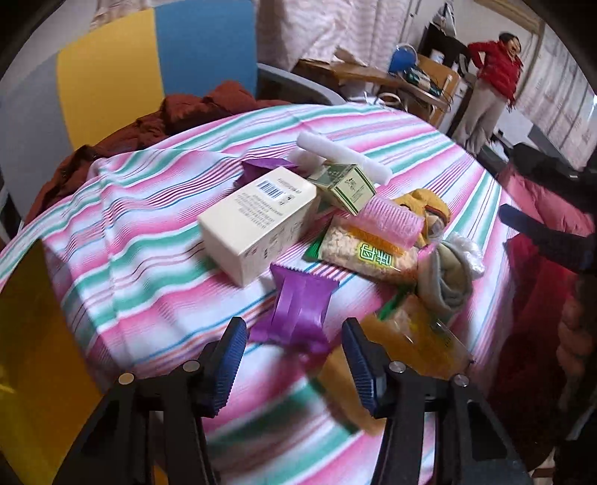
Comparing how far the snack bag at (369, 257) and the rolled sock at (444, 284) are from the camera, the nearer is the rolled sock.
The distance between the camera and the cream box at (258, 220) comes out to 16.7 centimetres.
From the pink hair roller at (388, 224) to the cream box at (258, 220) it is 11.0 centimetres.
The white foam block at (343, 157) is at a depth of 19.4 centimetres.
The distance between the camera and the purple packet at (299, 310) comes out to 15.7 centimetres.
